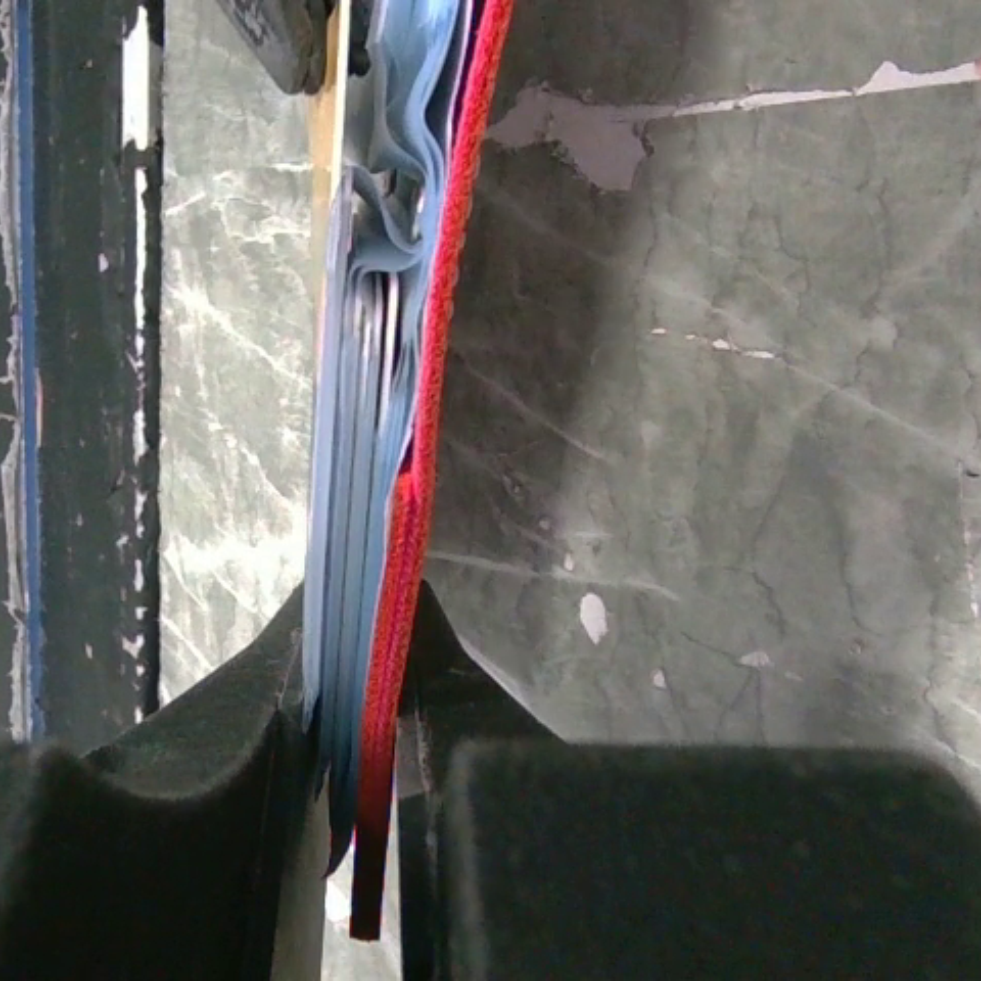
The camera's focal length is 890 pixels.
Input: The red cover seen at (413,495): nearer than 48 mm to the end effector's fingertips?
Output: No
